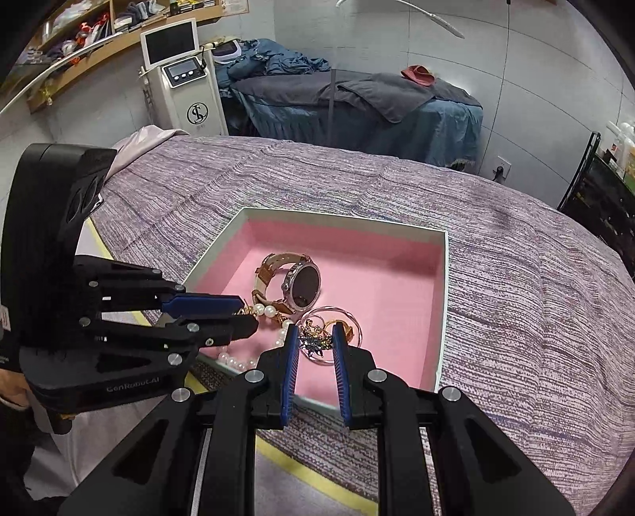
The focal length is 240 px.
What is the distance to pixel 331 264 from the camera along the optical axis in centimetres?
23.5

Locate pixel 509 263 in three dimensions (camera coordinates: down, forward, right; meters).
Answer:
(-0.004, 0.192, 0.196)

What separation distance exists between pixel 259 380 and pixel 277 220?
7.11 inches

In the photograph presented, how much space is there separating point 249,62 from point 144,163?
4.609 ft

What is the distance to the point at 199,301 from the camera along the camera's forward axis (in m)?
0.145

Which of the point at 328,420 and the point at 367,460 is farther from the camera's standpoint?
the point at 328,420

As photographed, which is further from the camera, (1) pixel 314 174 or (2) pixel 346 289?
(1) pixel 314 174

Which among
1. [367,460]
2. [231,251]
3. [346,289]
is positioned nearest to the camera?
[367,460]

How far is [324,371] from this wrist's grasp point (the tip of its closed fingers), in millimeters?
57

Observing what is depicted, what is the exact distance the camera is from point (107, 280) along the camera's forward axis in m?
0.110

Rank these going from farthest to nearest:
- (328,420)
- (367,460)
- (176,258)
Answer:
1. (176,258)
2. (328,420)
3. (367,460)

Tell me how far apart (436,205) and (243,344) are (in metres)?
0.265

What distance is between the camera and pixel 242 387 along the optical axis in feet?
0.238

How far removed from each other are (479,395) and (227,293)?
0.240 metres

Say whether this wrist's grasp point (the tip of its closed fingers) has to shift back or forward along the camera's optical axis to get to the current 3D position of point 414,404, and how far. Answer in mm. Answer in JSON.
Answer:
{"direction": "back", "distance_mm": 66}

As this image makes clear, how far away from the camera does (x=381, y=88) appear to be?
2.016ft

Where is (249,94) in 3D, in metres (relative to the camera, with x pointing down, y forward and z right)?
(-1.103, 1.224, -0.431)

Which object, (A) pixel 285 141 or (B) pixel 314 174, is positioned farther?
(A) pixel 285 141

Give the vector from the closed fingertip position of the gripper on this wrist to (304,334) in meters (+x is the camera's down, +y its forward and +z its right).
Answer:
(0.000, 0.001, -0.008)

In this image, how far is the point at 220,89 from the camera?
1344mm

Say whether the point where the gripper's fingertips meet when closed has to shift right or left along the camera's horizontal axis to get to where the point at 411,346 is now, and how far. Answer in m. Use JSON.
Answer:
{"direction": "right", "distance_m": 0.071}

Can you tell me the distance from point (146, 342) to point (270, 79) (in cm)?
161.3

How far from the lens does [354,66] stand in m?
1.268

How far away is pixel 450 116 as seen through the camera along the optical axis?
605 mm

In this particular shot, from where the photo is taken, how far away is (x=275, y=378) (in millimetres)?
83

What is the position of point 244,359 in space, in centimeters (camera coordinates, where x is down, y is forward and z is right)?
(7.5, 18.2, -5.9)

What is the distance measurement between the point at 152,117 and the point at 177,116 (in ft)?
0.912
